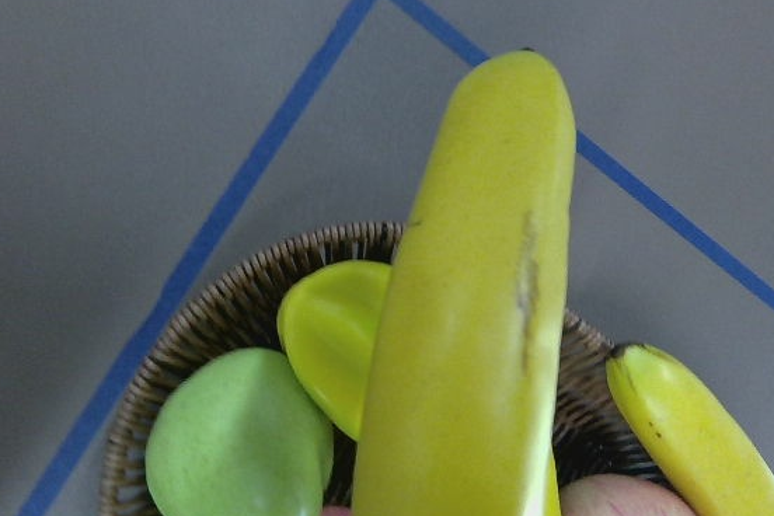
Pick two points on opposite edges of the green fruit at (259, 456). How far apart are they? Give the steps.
Real size ≈ 6.6 cm
Edge pixels: (162, 409), (323, 488)
Apparent size = sqrt((323 - 162)^2 + (488 - 409)^2) = 179 px
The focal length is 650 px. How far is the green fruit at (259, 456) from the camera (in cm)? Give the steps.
Distance from the camera = focal length * real size / apparent size = 650 * 6.6 / 179 = 24.0 cm
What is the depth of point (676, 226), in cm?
36.7
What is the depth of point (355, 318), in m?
0.248
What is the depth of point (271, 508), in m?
0.218
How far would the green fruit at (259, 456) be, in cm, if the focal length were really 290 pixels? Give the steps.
Distance from the camera = focal length * real size / apparent size = 290 * 6.6 / 179 = 10.7 cm
